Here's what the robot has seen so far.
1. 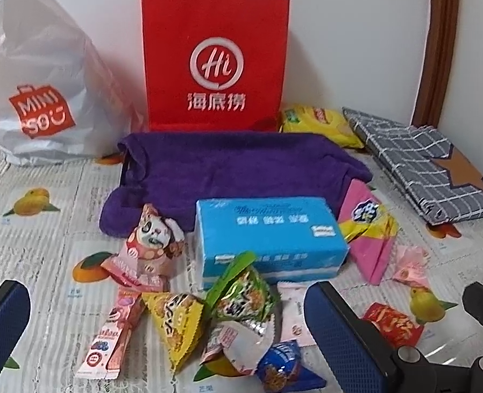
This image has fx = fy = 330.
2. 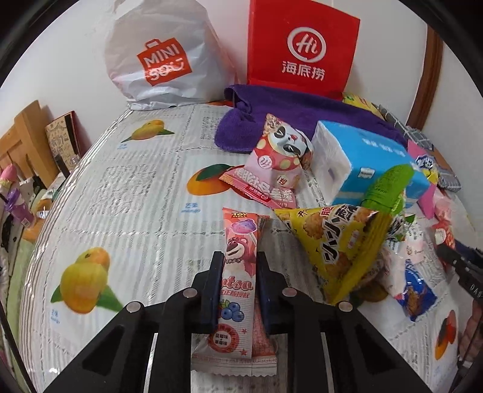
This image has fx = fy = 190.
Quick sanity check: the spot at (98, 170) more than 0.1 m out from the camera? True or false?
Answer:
True
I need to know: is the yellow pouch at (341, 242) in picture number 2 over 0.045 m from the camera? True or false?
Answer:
True
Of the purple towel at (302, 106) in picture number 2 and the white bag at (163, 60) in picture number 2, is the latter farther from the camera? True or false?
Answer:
False
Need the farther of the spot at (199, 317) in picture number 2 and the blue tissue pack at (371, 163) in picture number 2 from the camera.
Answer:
The blue tissue pack at (371, 163) in picture number 2, by depth.
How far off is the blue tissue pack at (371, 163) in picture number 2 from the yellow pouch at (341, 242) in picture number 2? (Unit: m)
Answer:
roughly 0.090 m
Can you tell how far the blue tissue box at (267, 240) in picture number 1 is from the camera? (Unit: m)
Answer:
Close to 0.324 m.
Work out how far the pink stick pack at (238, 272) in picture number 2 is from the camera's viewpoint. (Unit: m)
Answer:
Its depth is about 0.093 m.
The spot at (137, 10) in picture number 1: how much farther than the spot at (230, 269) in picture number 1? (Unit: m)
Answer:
Around 0.233 m, I think.
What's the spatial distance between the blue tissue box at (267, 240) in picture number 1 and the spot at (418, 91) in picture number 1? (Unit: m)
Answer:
Looks like 0.688 m.
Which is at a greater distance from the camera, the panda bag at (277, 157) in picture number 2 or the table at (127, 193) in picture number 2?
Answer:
The table is more distant.
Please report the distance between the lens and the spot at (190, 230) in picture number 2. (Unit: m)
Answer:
I'd estimate 0.147 m.
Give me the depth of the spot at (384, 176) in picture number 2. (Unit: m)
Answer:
About 0.112 m.
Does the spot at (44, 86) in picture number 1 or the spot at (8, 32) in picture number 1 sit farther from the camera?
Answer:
I'd go with the spot at (44, 86) in picture number 1.
